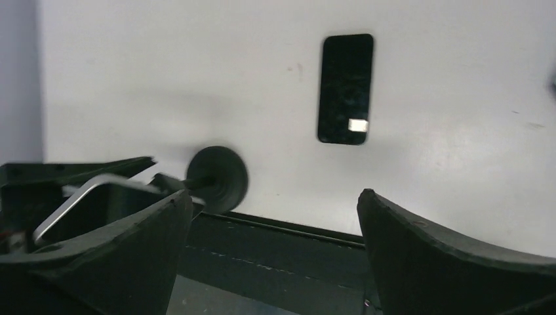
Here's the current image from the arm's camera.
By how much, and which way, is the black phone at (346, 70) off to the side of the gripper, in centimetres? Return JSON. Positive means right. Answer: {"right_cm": 10.6}
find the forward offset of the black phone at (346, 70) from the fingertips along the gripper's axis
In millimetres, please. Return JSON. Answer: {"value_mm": 259}
